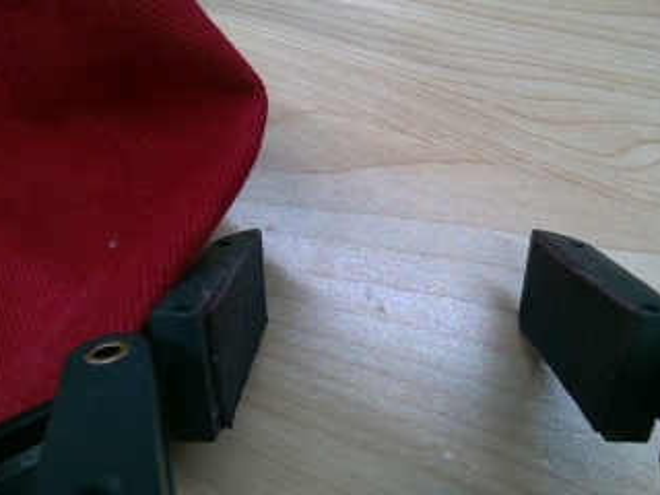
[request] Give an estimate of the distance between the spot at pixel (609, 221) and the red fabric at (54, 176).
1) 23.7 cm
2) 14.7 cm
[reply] 2)
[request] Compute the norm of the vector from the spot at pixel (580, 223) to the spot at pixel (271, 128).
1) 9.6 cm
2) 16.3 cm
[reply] 1)
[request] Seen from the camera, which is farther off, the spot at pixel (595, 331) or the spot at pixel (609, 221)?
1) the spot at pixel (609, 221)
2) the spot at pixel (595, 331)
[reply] 1)
